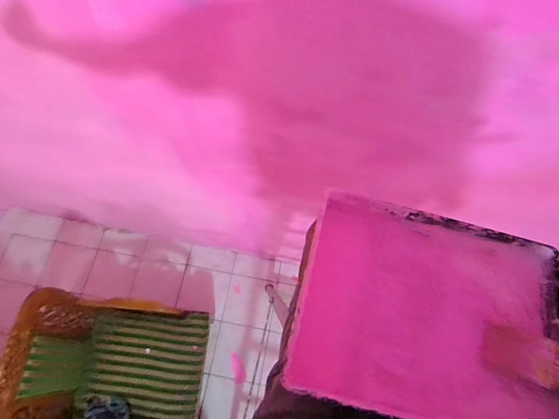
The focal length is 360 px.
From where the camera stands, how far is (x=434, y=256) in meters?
0.558

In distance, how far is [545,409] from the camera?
0.457 m

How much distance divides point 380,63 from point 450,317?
643mm

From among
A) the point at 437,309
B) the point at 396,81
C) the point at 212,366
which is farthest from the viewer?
the point at 212,366

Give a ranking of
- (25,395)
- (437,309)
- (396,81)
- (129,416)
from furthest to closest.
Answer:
(129,416)
(25,395)
(396,81)
(437,309)

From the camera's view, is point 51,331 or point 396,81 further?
point 51,331

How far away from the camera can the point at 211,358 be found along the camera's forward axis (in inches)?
88.62

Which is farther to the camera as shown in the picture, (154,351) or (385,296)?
(154,351)

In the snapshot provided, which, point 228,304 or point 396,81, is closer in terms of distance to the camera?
point 396,81

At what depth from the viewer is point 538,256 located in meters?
0.539

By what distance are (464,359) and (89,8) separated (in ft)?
3.196

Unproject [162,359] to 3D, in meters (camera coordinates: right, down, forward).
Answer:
(-0.589, 0.755, 1.838)

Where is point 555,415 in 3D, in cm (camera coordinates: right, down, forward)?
(33.0, 24.7, 45.4)

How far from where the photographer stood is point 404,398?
1.555 ft

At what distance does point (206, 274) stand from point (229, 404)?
0.779 m

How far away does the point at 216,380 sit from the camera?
2.216 meters

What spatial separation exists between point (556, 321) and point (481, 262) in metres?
0.114

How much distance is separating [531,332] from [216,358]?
2.053 m

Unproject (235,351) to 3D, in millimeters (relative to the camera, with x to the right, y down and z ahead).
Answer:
(-276, 890, 2293)

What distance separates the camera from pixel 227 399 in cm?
219.3

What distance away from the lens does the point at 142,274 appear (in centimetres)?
238.7

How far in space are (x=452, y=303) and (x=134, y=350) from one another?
1.689m

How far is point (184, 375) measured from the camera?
183.9 cm
